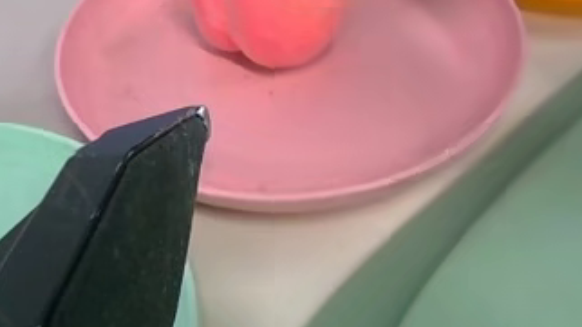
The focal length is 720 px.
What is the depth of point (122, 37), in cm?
31.8
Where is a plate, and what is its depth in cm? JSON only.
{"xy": [324, 134], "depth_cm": 28.0}
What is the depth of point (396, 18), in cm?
34.1
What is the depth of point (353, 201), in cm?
25.1
